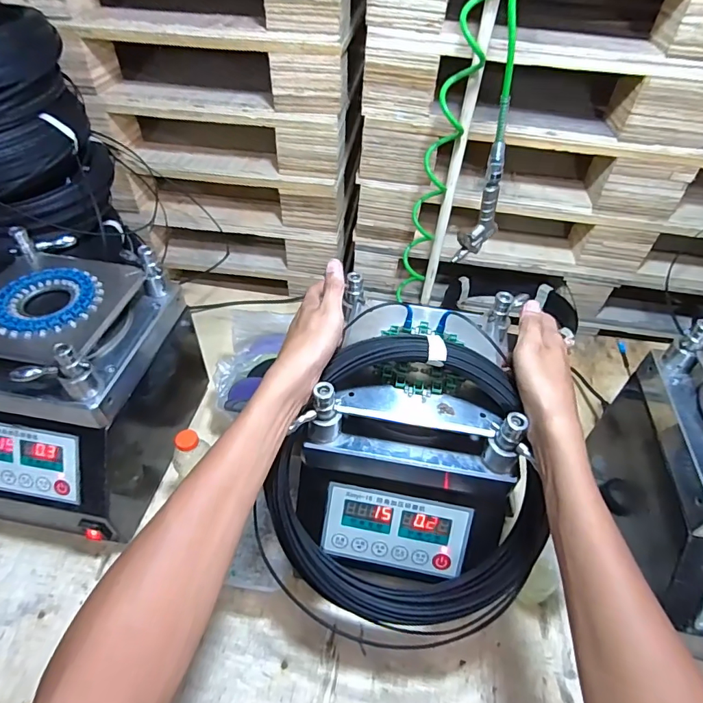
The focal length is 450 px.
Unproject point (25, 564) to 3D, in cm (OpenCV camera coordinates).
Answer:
(-42.2, 27.6, 58.5)

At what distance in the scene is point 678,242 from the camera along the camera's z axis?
3.341 feet

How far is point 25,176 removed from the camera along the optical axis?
0.69m

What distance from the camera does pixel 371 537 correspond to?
1.606 feet

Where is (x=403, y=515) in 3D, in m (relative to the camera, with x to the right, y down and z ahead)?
(0.055, 0.175, 0.481)

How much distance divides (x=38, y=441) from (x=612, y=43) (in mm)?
956

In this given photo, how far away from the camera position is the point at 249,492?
355 millimetres

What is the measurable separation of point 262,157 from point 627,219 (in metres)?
0.73

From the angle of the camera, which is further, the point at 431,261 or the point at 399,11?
the point at 431,261

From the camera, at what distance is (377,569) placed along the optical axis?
0.50 metres

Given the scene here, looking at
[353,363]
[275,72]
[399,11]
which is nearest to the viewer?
[353,363]

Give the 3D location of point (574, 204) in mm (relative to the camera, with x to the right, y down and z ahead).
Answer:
(421, -277, 853)

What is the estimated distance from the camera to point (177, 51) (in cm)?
92.1

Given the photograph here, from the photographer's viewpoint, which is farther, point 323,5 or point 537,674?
point 323,5

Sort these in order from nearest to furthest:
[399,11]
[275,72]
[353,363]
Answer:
[353,363], [399,11], [275,72]

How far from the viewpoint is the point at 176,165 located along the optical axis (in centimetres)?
96.6

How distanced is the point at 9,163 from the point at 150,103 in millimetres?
287

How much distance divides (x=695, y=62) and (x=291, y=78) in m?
0.62

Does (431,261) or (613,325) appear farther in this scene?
(613,325)

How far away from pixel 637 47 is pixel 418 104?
32.8 cm

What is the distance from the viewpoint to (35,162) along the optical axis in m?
0.68

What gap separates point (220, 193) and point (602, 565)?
3.313 ft

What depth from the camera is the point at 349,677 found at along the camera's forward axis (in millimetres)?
516
